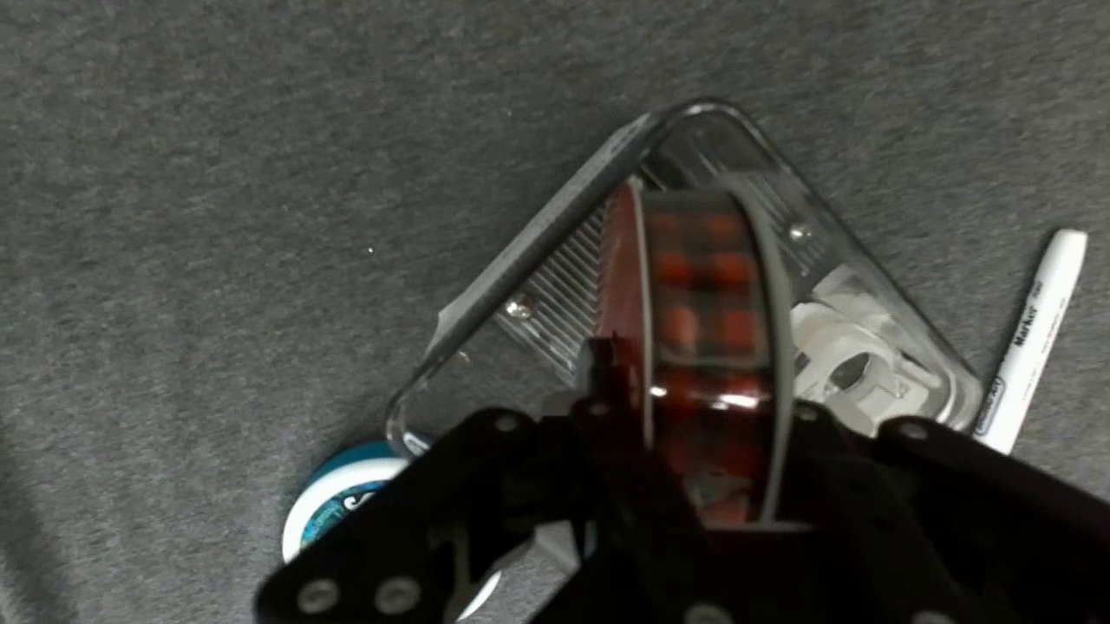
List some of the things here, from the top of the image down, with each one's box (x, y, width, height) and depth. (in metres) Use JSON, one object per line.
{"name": "clear plastic container", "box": [388, 101, 594, 353], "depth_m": 0.216}
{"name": "white marker", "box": [974, 230, 113, 224], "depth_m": 0.227}
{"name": "blue and white spool", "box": [282, 443, 218, 176], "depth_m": 0.214}

